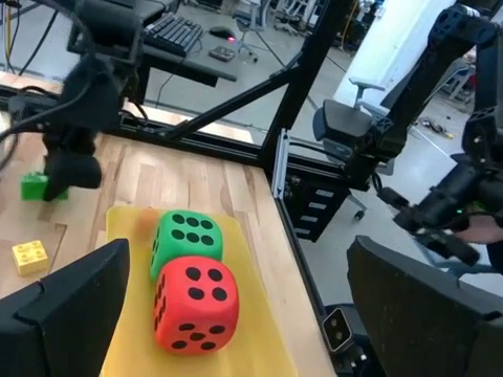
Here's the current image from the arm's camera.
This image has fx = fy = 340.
Which way should the gripper move sideways to line up with the green die @ column 189, row 236, left or right?
1. right
2. left
2. left
Can you confirm whether the yellow tray @ column 255, row 355 is to the right of the gripper?
1. No
2. Yes
2. Yes
To put the green die @ column 189, row 236 at the yellow tray @ column 255, row 355, which way in the frame must it move? Pick up or down.
1. up
2. down
2. down
Looking at this image, if the gripper moves 17 cm forward, will the fingertips travel beyond the yellow tray @ column 255, row 355?
1. No
2. Yes
1. No
